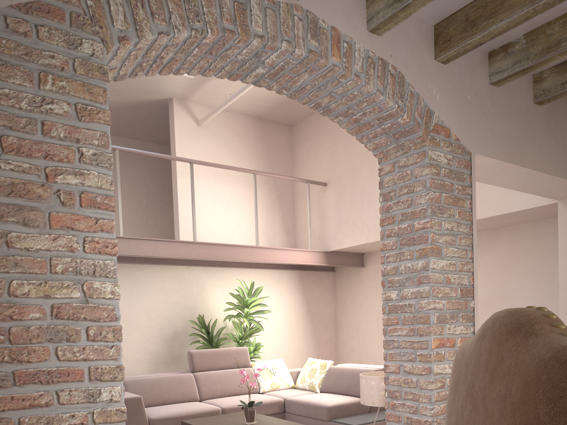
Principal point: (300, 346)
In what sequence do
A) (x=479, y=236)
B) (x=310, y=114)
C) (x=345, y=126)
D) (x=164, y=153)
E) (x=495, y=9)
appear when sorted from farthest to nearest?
(x=164, y=153)
(x=310, y=114)
(x=479, y=236)
(x=345, y=126)
(x=495, y=9)

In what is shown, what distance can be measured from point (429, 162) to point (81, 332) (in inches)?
84.0

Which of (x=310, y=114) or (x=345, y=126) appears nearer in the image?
(x=345, y=126)

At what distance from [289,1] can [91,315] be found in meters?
1.69

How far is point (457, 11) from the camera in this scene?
275cm

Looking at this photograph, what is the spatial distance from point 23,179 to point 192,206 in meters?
4.45

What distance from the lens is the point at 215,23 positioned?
2.07 metres

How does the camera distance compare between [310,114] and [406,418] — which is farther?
[310,114]

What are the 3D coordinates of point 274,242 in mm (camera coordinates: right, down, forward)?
(-389, -1580, 7629)

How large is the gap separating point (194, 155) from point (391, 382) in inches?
198

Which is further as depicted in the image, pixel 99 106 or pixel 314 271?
pixel 314 271

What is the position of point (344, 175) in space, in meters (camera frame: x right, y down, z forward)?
(0.60, -2.34, 6.87)

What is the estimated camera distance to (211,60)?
2300mm

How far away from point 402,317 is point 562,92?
6.30 ft

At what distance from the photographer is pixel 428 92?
286 cm

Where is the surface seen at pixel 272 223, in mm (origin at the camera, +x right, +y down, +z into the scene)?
(-421, -1859, 7601)

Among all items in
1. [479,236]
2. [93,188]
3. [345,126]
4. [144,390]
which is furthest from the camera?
[479,236]

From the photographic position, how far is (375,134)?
298 centimetres

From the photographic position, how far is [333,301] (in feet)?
26.9

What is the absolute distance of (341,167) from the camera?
22.6 feet

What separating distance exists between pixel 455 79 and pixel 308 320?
16.8ft

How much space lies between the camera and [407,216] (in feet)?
9.90

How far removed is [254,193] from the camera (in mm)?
6477
